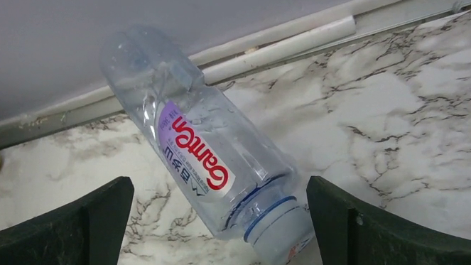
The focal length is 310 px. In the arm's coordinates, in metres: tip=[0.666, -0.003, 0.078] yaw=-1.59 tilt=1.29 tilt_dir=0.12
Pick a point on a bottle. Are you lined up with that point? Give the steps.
Bottle: at (234, 174)
Spot straight below the gripper: (217, 182)
Error right in the image ~ 0.010 m
Error up in the image ~ 0.001 m
Image right, in the arm's axes = (cos(yaw), sin(yaw)) = (cos(-1.59), sin(-1.59)) = (-0.019, -1.000)
Image up, in the arm's axes = (-sin(yaw), cos(yaw)) = (1.000, -0.019)
Move = error right * image right + error up * image up = 0.010 * (-0.019, -1.000) + 0.001 * (1.000, -0.019) = (0.001, -0.010) m
Target = tip + move = (0.666, -0.003) + (0.001, -0.010) = (0.667, -0.013) m
Distance to move = sqrt(0.001**2 + (-0.010)**2) = 0.010 m
Lined up (within 0.02 m)? 0.010 < 0.02, so yes
